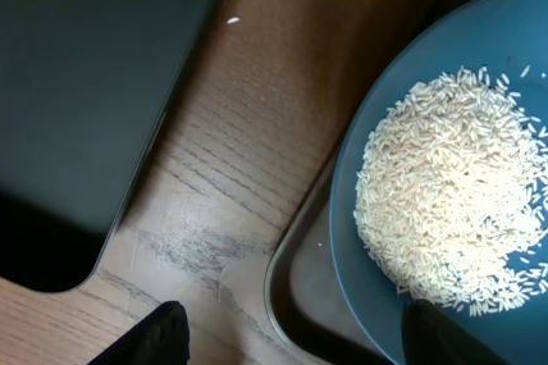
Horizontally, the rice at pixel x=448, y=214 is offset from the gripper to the right.
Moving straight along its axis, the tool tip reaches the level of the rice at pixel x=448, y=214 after 4.8 inches.
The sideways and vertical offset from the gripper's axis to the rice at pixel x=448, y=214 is 3.3 inches right and 1.8 inches down.
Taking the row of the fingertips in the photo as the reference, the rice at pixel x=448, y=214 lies above it.
